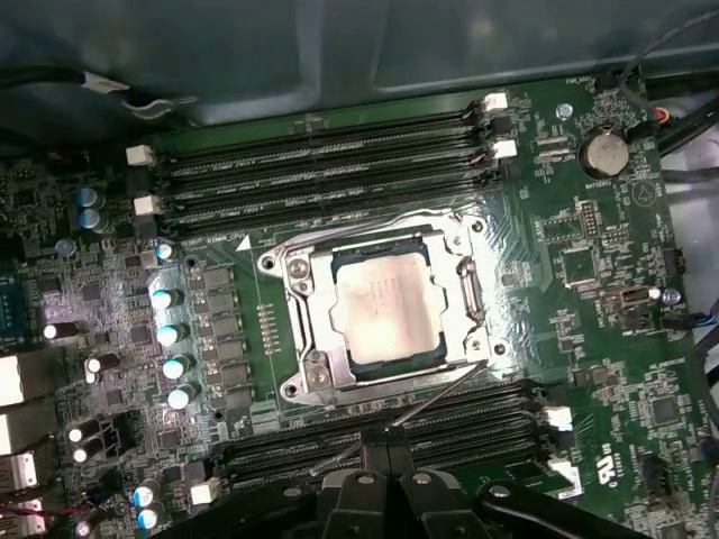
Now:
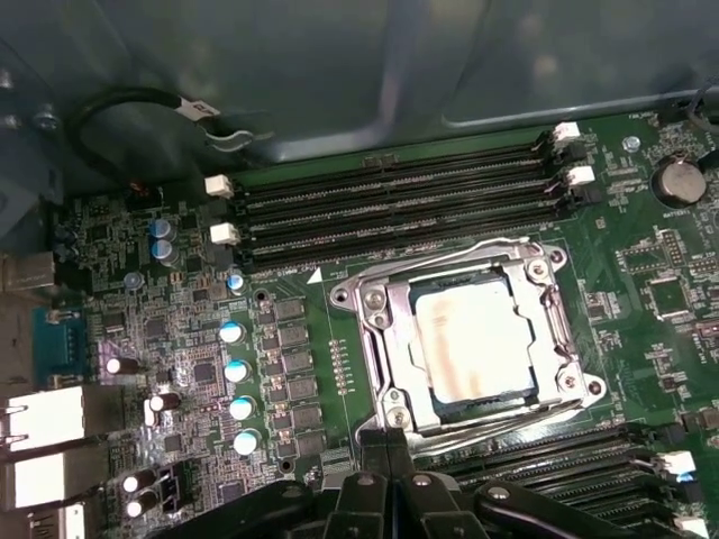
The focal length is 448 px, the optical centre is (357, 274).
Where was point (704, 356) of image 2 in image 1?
[603, 321]
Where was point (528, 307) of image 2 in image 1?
[444, 276]
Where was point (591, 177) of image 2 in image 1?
[513, 153]
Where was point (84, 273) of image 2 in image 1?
[14, 241]
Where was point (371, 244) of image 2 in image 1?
[298, 212]
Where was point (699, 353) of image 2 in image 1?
[598, 318]
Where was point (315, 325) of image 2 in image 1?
[244, 290]
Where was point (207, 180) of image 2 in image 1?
[128, 150]
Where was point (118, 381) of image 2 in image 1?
[58, 343]
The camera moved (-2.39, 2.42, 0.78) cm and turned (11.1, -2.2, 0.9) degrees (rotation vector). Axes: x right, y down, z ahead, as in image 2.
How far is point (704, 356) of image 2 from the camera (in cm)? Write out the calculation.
Same point in image 1: (603, 321)
Lens distortion: small
Corrected for the turn = (603, 321) rotated by (-11.1, 2.2, -0.9) degrees = (638, 410)
Shift in x = 638 - 704 = -66 px
Pixels from centre = 638 - 357 = 281 px
Depth = (focal length × move right - pixels from centre × move ahead) / shift = (448 × (-2.39) - 281 × 0.78) / (-66) = (-1070.72 - 219.18) / (-66) = -1289.9 / (-66) = 19.5 cm
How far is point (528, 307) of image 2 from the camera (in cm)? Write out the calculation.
Same point in image 1: (444, 276)
Lens distortion: small
Corrected for the turn = (444, 276) rotated by (-11.1, 2.2, -0.9) degrees = (465, 363)
Shift in x = 465 - 528 = -63 px
Pixels from centre = 465 - 357 = 108 px
Depth = (focal length × move right - pixels from centre × move ahead) / shift = (448 × (-2.39) - 108 × 0.78) / (-63) = (-1070.72 - 84.24) / (-63) = -1154.96 / (-63) = 18.3 cm
